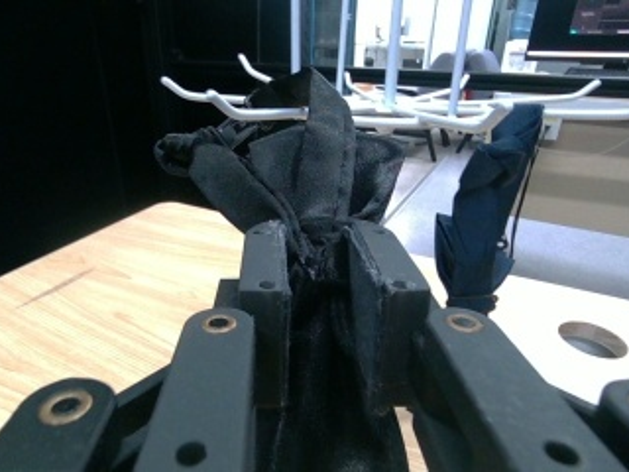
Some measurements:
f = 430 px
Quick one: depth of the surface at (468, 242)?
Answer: 184 mm
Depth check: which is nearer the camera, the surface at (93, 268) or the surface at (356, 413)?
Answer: The surface at (356, 413)
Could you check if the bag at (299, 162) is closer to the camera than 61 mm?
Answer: Nope
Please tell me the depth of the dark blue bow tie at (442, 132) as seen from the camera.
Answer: Dark blue bow tie not visible
